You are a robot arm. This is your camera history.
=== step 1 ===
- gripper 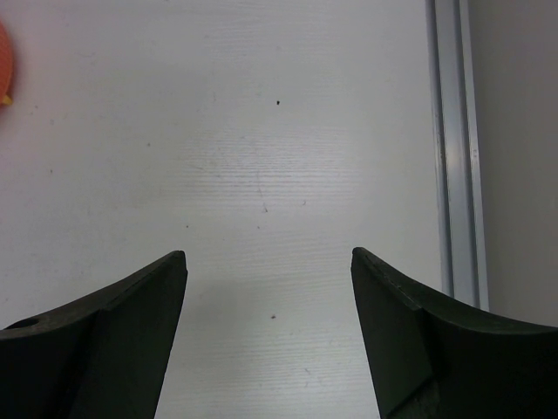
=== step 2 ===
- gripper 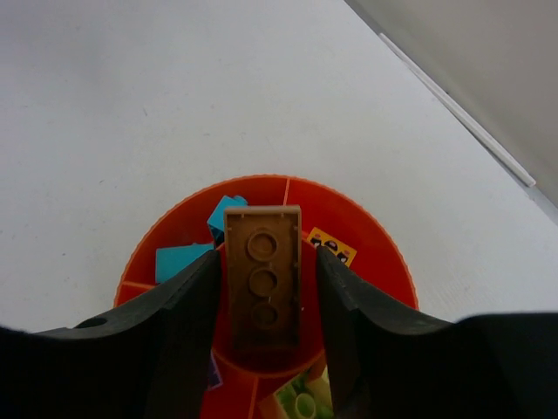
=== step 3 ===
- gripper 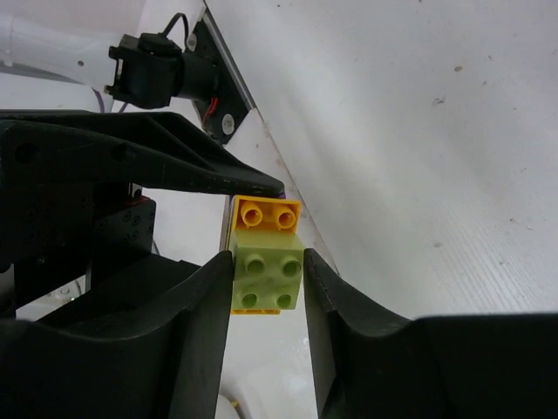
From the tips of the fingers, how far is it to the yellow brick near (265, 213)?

~2.6 centimeters

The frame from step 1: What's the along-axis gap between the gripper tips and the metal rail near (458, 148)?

~20.5 centimeters

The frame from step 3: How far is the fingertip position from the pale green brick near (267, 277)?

~0.9 centimeters

